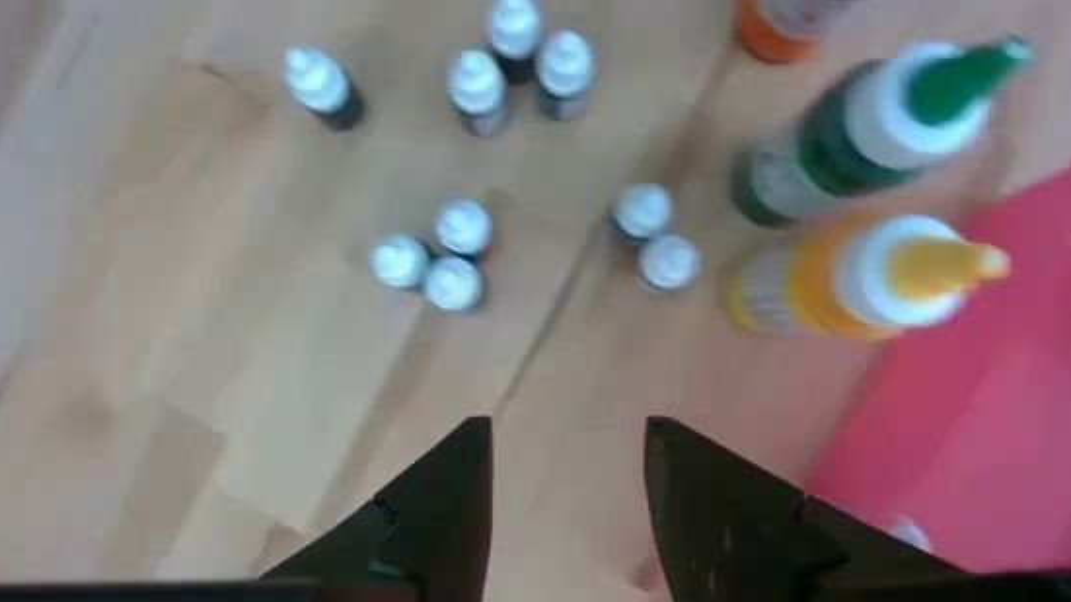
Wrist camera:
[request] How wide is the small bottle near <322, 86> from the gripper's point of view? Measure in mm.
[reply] 17 mm.
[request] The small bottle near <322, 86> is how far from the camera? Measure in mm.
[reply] 206 mm.
